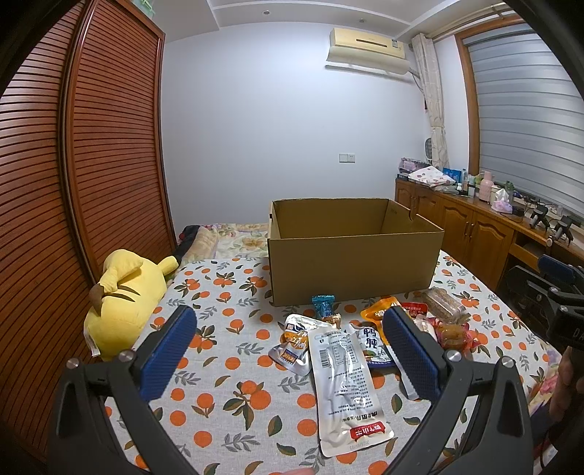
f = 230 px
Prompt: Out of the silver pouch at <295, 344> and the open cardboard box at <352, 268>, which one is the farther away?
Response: The open cardboard box is deeper.

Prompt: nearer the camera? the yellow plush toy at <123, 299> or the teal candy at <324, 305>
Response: The teal candy is closest.

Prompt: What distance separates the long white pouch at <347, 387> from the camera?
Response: I'd say 19.7 centimeters.

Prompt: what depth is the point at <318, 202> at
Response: Looks like 53.1 centimeters.

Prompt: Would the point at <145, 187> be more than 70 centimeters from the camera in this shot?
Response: yes

